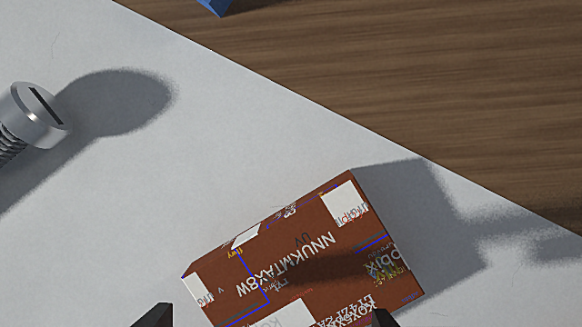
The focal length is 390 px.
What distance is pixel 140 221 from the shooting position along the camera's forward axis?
19.7cm

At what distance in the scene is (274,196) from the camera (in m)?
0.193

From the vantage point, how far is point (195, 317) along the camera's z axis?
203 mm

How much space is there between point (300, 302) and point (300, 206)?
45mm

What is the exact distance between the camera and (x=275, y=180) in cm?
19.2

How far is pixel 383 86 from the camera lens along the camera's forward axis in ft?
0.608

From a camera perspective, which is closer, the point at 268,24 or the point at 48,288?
the point at 268,24

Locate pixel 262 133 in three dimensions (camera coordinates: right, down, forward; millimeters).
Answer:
(-14, -15, 190)

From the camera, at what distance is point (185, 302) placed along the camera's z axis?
0.663 ft

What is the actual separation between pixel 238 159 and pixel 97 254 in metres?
0.089

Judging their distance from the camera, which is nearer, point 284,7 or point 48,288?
point 284,7

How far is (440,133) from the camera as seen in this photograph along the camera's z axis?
18.7 cm

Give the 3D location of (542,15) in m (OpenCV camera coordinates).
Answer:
(0.116, -0.068, 0.179)

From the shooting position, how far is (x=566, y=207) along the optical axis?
190mm

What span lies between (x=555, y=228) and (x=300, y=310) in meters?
0.131

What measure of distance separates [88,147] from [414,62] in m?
0.164

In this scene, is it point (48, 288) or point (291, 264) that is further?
point (48, 288)
